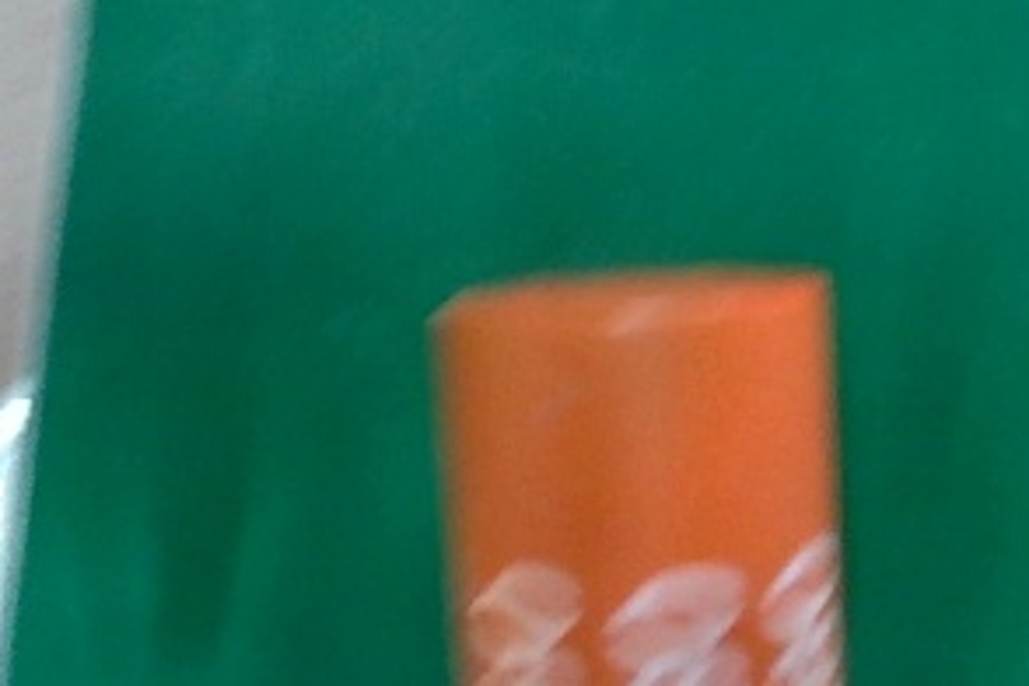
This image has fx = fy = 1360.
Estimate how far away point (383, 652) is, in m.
0.179
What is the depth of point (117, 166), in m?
0.168
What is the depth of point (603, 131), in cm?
17.6
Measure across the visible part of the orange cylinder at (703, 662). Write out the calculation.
Physical size ~ 4.2 cm
Edges: (459, 675), (840, 655)
Size in pixels = sqrt((840 - 459)**2 + (675 - 655)**2) = 382 px
